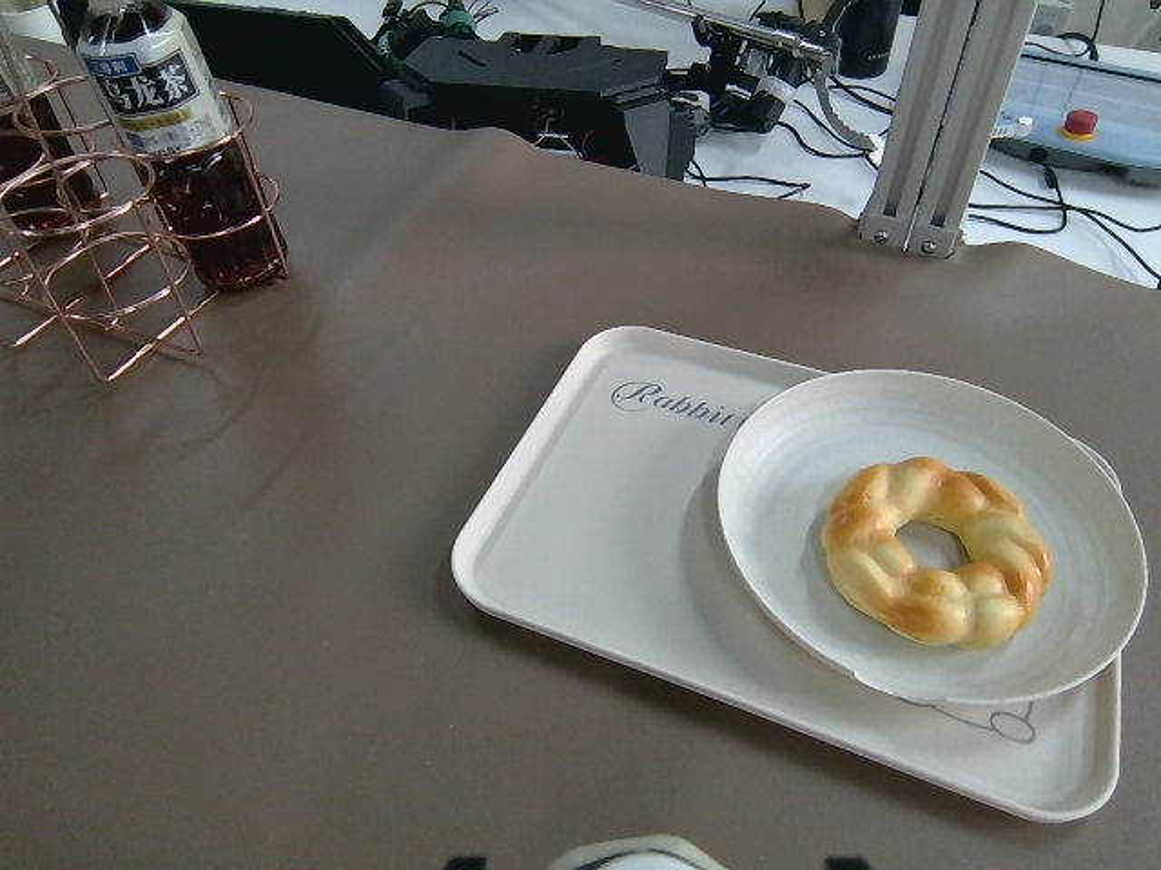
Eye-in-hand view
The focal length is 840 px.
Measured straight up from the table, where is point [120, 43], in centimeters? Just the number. 17.7
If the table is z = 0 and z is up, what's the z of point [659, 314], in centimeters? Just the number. 0.0
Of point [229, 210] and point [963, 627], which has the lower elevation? point [963, 627]
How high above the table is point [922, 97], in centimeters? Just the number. 11.1
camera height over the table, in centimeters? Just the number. 36.0
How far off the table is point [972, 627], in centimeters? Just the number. 2.7
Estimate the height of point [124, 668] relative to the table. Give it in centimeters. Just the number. 0.0
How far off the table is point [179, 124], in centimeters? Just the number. 13.0
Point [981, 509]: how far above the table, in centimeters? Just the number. 2.9
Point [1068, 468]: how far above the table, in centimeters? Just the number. 2.2
